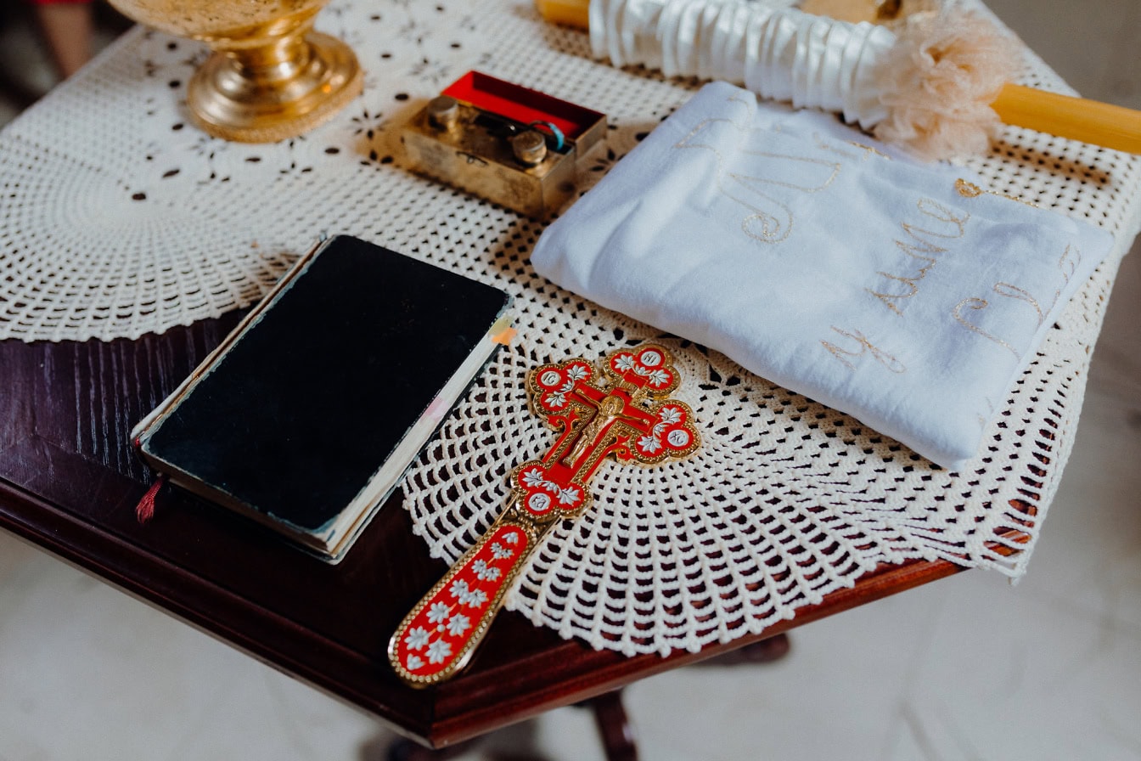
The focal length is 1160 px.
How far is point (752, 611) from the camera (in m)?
0.60
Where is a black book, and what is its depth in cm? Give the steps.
Position in the image: (327, 391)
Endpoints: (193, 489), (474, 281)
Size in pixels = sqrt((474 - 193)^2 + (489 - 281)^2) = 350 px
Real size ≈ 19.5 cm
Distance = focal length * real size / size in pixels = 1160 * 19.5 / 350 = 64.6 cm
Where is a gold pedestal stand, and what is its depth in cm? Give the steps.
Position in the image: (272, 89)
Endpoints: (191, 109), (360, 69)
Size in pixels = sqrt((360 - 191)^2 + (109 - 69)^2) = 174 px
Real size ≈ 12.6 cm
Distance = focal length * real size / size in pixels = 1160 * 12.6 / 174 = 84.0 cm
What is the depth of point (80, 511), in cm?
64.3
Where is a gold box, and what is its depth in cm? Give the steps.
Position in the image: (503, 143)
Endpoints: (403, 129), (586, 155)
Size in pixels = sqrt((586 - 403)^2 + (155 - 129)^2) = 185 px
Real size ≈ 12.4 cm
Distance = focal length * real size / size in pixels = 1160 * 12.4 / 185 = 77.8 cm
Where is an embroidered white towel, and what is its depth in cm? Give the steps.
Position in the image: (829, 265)
Endpoints: (577, 201), (1048, 329)
Size in pixels = sqrt((1048 - 577)^2 + (329 - 201)^2) = 488 px
Real size ≈ 29.3 cm
Distance = focal length * real size / size in pixels = 1160 * 29.3 / 488 = 69.6 cm
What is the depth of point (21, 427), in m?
0.68
